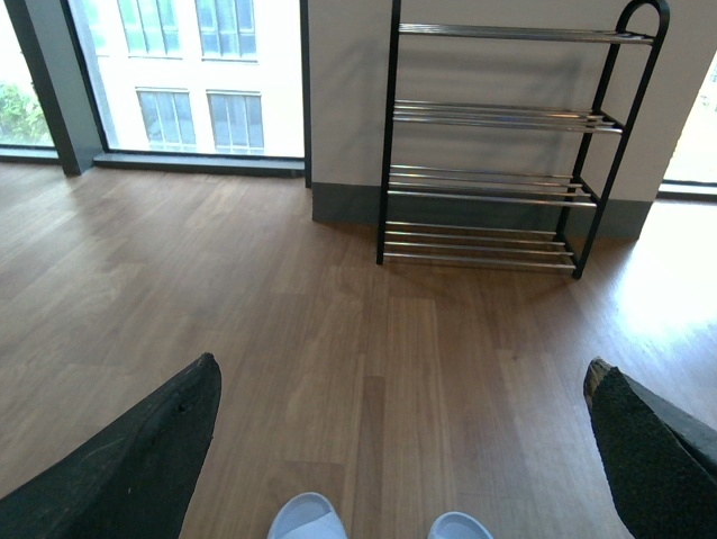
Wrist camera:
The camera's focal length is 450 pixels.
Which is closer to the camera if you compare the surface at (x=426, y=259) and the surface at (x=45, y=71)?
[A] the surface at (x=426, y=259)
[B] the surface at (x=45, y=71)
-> A
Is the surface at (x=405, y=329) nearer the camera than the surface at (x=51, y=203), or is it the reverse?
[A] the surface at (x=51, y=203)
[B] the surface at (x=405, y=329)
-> B
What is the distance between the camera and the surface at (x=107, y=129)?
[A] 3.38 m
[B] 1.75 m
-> B
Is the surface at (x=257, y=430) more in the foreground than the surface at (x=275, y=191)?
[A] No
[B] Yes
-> B
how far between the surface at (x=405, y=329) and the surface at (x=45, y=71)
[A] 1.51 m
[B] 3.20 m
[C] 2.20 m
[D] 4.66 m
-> A
